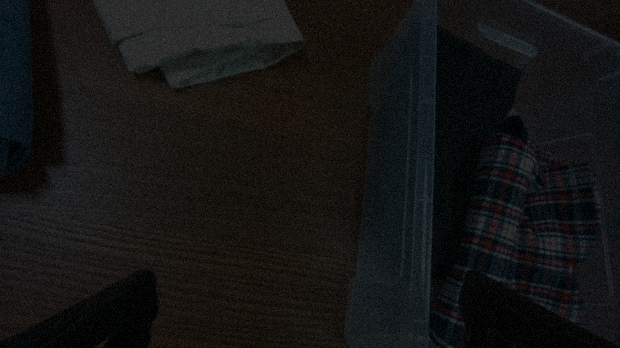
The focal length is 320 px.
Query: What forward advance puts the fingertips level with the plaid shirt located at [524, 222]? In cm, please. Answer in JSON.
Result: {"answer_cm": 21.5}
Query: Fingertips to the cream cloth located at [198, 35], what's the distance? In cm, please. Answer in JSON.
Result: {"answer_cm": 27.9}
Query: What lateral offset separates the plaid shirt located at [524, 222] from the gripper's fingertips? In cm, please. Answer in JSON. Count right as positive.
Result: {"right_cm": 23.5}
